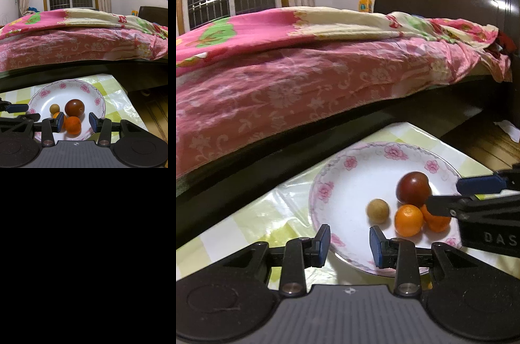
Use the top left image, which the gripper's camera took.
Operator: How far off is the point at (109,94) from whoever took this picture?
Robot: 26.3cm
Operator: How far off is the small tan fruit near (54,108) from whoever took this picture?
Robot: 20.0cm
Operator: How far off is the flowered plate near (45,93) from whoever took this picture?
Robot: 25.1cm
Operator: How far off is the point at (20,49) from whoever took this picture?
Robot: 24.7cm
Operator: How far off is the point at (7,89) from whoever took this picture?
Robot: 29.1cm
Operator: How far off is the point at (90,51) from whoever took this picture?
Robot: 29.3cm
